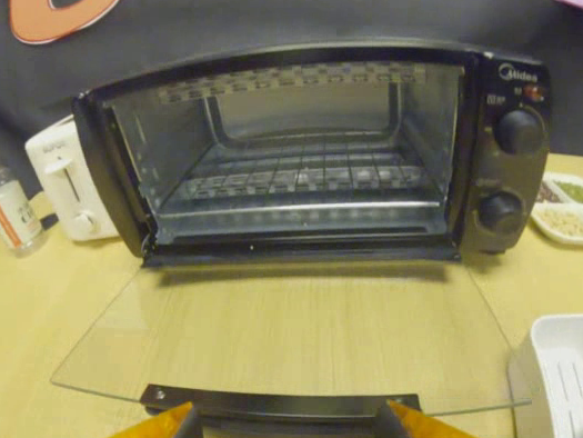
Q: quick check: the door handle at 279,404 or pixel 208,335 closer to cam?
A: The door handle at 279,404 is closest.
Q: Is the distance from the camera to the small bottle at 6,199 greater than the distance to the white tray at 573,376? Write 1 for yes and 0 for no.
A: 1
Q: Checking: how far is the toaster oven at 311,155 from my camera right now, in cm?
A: Estimated at 43.1 centimeters.
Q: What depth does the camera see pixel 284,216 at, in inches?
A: Roughly 12.2 inches.
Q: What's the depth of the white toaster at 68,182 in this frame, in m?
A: It's 0.342 meters away.
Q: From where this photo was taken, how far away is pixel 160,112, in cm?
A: Depth: 32.5 centimeters.
